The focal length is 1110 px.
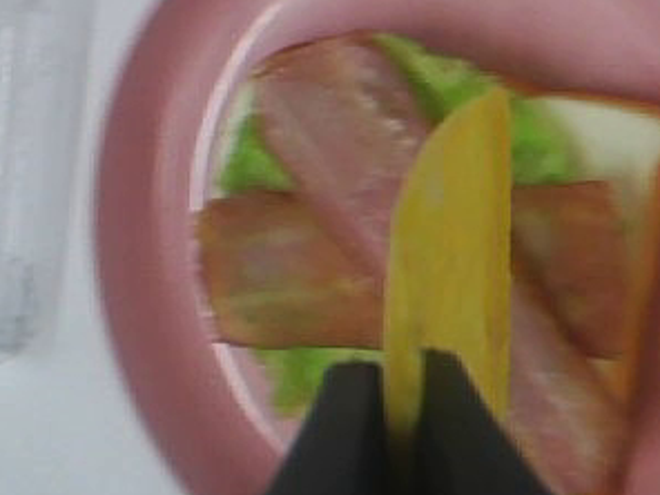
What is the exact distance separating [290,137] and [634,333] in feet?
0.345

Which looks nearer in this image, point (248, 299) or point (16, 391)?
point (248, 299)

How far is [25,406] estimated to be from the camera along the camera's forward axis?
0.415 metres

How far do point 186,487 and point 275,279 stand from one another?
0.073 meters

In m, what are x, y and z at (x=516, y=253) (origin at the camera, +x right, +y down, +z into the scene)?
(0.046, 0.001, 0.275)

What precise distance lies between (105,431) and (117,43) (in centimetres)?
13.4

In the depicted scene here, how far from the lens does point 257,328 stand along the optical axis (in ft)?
1.059

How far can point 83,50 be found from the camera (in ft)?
1.256

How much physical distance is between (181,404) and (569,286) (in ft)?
0.463

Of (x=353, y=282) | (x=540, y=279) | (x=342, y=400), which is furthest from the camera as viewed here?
(x=353, y=282)

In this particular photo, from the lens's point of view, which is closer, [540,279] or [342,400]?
[342,400]

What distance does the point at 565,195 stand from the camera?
0.267m

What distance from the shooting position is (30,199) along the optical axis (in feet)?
1.318

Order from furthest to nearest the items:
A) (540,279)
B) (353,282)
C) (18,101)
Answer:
(18,101), (353,282), (540,279)

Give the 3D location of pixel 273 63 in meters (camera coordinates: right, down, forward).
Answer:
(-0.016, -0.051, 0.309)

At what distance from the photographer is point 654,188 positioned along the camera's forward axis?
268 millimetres

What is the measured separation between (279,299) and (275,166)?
0.124 feet

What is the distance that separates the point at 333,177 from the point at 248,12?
6.4cm

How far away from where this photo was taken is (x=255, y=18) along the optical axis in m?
0.333

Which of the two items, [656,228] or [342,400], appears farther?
[656,228]

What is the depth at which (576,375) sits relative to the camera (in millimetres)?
267

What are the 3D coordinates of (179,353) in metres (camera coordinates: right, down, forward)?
(-0.047, 0.033, 0.357)

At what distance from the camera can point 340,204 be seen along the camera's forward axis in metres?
0.304
